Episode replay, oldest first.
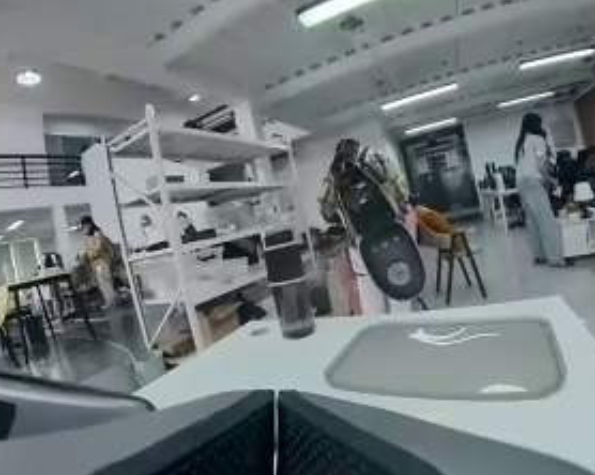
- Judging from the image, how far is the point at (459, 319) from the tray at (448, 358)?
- Looks like 17.2 centimetres.
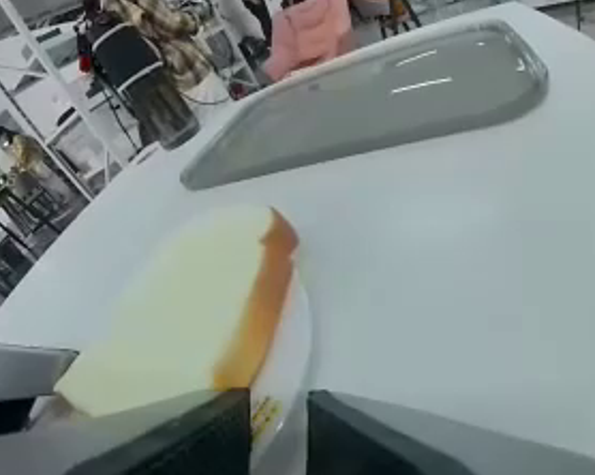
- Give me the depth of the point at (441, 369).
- It's about 10.4 centimetres away.
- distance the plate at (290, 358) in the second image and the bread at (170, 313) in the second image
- 5.5 centimetres or so.
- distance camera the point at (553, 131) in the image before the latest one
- The depth is 483.6 centimetres.
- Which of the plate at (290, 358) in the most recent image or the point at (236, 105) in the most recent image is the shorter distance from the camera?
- That's the plate at (290, 358) in the most recent image.
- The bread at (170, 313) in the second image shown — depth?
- It's roughly 13.3 centimetres from the lens.
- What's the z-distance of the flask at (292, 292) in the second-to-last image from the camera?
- It's 74.0 centimetres away.
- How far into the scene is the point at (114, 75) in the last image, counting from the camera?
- 46.0 centimetres or so.
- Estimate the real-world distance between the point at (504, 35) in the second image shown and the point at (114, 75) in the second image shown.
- roughly 56.1 centimetres
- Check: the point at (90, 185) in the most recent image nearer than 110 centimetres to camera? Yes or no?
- no
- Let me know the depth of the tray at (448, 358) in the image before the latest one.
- The depth is 49.7 centimetres.
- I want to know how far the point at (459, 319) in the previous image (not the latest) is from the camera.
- Its depth is about 64.1 centimetres.
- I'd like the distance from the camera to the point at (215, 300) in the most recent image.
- Approximately 12.9 centimetres.
